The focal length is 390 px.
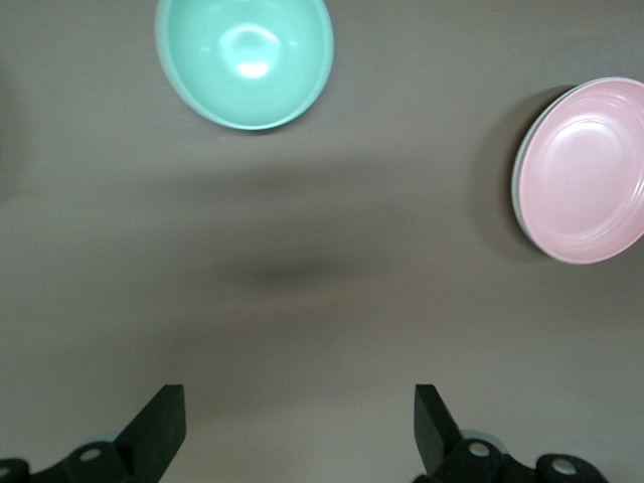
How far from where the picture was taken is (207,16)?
1.097ft

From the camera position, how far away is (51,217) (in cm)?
37.6

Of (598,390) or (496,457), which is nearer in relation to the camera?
(496,457)

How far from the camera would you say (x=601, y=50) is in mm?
406

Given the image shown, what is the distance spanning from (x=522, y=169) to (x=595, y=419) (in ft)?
1.359

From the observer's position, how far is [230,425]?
0.475m

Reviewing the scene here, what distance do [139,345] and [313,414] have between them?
0.224 m

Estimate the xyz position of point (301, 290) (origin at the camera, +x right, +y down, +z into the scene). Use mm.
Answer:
(-27, 50, 436)

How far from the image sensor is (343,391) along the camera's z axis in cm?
48.5

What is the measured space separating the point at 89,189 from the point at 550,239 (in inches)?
19.67

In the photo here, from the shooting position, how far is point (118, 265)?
0.399 m

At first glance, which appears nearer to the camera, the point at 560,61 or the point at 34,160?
the point at 34,160

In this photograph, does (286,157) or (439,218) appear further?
(439,218)

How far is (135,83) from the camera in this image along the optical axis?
353 mm

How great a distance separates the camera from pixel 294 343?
454 mm

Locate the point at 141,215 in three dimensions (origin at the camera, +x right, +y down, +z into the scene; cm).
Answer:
(-18.4, -3.0, 38.8)

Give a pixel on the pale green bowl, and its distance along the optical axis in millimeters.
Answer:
(245, 58), 354 millimeters

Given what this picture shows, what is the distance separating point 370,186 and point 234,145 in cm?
14.5
